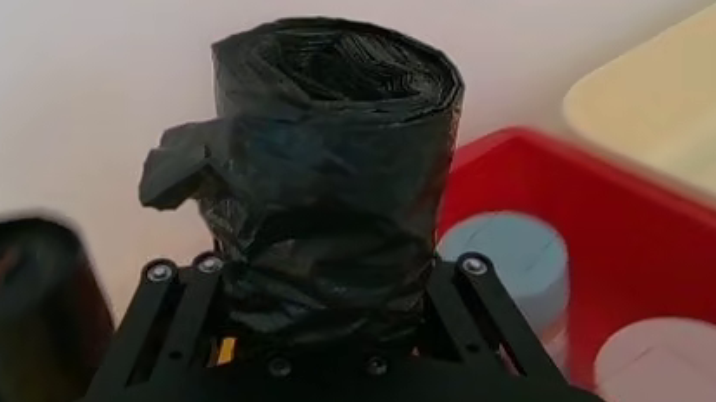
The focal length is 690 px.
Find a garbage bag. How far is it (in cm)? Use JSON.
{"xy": [337, 162], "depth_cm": 11.2}
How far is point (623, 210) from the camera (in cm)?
30.4
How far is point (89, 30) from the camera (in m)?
0.279
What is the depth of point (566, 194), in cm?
33.4
